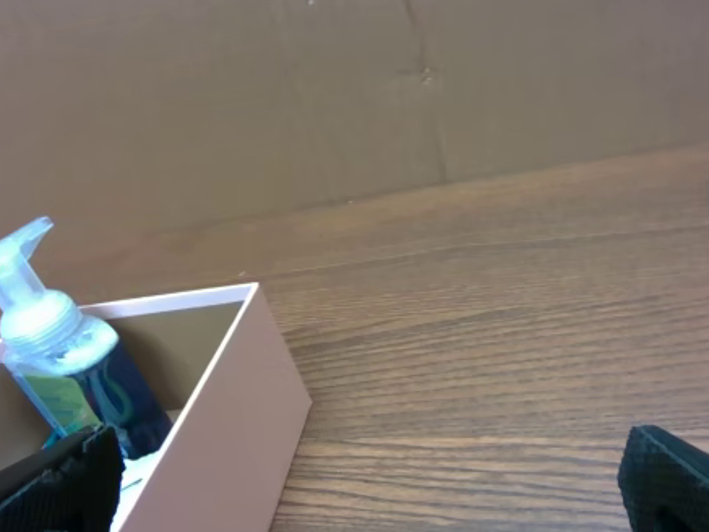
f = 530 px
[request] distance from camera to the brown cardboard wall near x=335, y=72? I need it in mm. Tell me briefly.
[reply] 588 mm from the camera.
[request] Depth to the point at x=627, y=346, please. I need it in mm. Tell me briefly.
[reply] Looks like 336 mm.
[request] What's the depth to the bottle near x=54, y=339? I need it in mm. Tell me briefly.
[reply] I'd say 307 mm.
